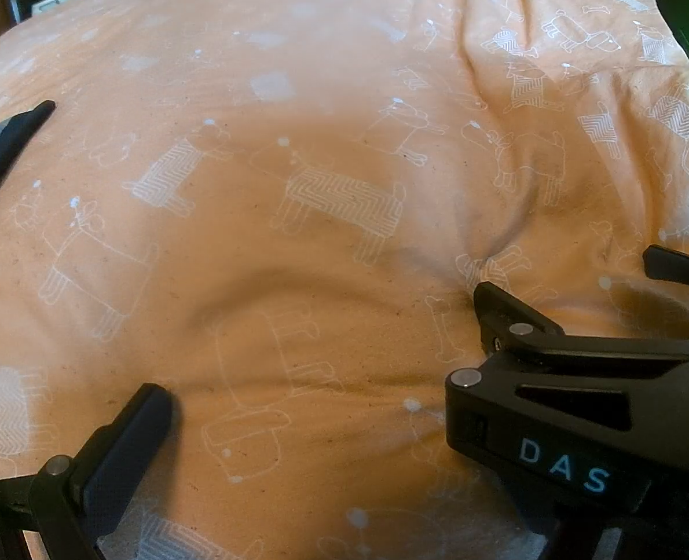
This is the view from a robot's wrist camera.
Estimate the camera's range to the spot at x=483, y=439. 72 millimetres
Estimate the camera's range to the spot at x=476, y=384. 74 millimetres
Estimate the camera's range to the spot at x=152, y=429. 85 millimetres
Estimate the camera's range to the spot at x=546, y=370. 75 millimetres
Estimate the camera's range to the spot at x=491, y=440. 70 millimetres
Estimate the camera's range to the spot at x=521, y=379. 72 millimetres
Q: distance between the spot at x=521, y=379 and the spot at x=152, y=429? 98 millimetres
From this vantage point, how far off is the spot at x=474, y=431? 74 millimetres
